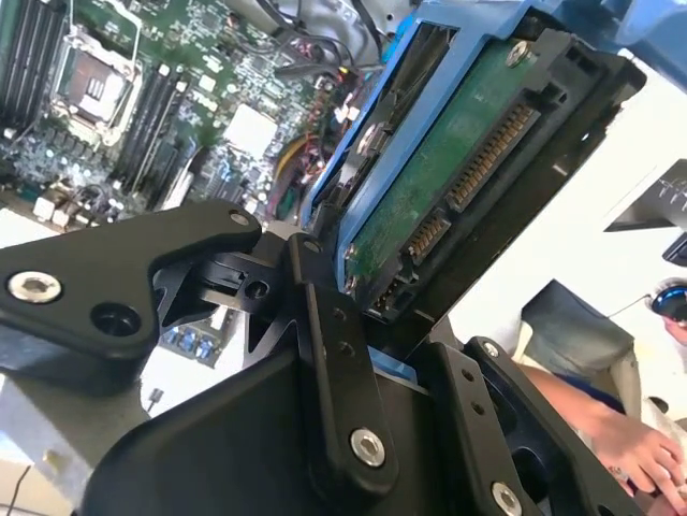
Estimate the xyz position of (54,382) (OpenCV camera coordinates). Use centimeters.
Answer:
(-4.3, 1.9, 6.3)

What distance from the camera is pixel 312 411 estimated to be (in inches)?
2.79

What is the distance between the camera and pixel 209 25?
1.382 ft

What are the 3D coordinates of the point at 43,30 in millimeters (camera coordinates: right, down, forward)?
(-296, -224, 419)

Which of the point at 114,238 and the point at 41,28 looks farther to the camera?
the point at 41,28

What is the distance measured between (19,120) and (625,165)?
709 mm

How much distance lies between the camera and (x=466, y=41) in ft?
0.344

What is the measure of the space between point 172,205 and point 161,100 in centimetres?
11.7

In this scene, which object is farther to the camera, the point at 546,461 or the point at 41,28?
the point at 41,28

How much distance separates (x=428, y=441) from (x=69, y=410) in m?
0.064

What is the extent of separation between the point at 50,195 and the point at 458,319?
1.860 feet

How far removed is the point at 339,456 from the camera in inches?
2.45

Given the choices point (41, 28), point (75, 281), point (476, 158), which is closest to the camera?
point (75, 281)

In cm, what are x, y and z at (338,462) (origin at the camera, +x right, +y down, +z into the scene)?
(0.0, 3.0, 6.1)

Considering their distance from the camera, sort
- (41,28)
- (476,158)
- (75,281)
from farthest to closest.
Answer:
(41,28) > (476,158) > (75,281)

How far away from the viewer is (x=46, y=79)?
0.442 meters

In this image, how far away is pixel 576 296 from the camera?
2.567 feet

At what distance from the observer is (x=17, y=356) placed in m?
0.060

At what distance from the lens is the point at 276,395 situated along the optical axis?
0.247ft

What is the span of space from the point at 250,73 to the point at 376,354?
0.412m

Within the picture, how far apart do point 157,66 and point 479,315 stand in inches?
20.91

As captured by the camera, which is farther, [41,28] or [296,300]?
[41,28]

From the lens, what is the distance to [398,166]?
11.6 centimetres
